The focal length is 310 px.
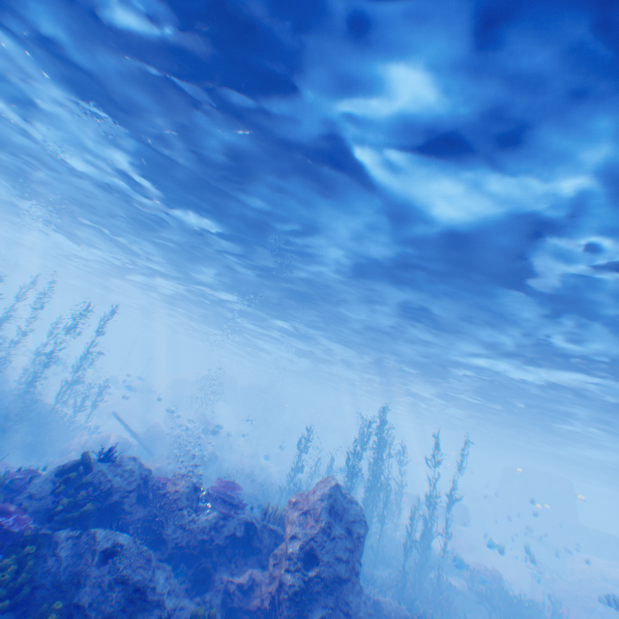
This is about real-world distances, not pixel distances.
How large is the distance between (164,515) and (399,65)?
12102 mm

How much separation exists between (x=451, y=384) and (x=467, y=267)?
16892 millimetres

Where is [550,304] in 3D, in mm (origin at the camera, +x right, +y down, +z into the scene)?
(8851, -195, 11352)

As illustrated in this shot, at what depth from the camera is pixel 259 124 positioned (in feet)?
28.2

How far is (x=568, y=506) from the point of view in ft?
123

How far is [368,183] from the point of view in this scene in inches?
361

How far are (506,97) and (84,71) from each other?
439 inches

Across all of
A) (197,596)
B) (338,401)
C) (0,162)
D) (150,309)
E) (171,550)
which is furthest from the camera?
(338,401)

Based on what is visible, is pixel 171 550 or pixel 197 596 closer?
pixel 197 596

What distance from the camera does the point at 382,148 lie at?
26.1 ft

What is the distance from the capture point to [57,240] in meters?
26.4

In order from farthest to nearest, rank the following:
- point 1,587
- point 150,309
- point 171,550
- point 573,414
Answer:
point 150,309 → point 573,414 → point 171,550 → point 1,587

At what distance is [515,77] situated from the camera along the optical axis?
225 inches

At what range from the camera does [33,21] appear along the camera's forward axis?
812 centimetres

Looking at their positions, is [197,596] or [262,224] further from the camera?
[262,224]

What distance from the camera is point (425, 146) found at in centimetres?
752

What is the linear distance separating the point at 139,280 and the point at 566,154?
31455 mm

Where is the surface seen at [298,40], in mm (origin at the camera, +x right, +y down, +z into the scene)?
(-229, -5555, 6383)

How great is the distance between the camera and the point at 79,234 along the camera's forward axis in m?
22.9

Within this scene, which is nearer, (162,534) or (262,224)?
(162,534)

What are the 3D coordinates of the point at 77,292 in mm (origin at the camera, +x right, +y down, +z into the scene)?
(-38053, -2781, 50844)

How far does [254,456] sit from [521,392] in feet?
79.6

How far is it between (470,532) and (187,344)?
2222 inches
